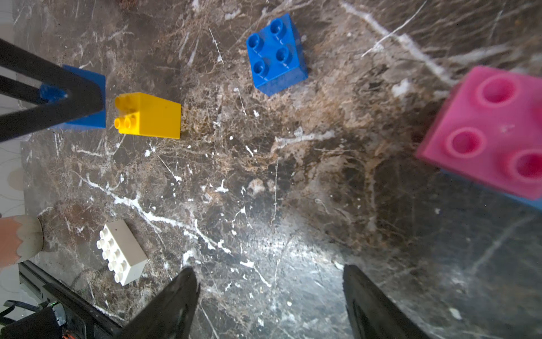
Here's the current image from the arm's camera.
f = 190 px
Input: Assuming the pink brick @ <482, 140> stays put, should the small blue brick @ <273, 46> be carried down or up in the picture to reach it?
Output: down
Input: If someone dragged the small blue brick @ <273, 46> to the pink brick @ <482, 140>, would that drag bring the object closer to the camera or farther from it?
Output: closer
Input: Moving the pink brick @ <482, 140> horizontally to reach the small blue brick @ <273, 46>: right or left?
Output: left
